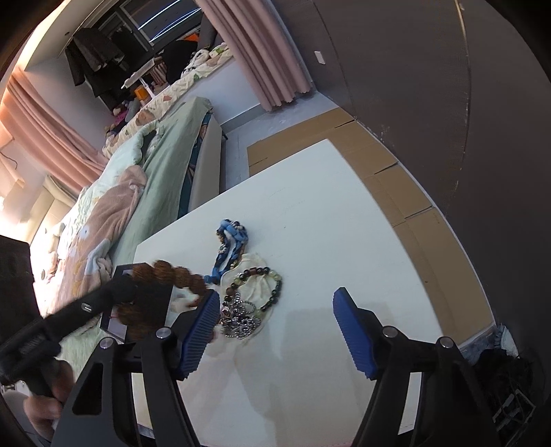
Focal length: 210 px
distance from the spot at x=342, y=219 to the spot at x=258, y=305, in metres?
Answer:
~0.125 m
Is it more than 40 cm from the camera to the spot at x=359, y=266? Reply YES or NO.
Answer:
NO.
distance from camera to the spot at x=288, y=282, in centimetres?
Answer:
About 21.1 cm.
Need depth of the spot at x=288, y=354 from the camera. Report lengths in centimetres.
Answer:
About 17.1 cm from the camera.
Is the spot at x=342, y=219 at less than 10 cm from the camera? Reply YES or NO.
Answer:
NO.
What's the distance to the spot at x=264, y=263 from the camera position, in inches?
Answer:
Looks like 9.2 in.
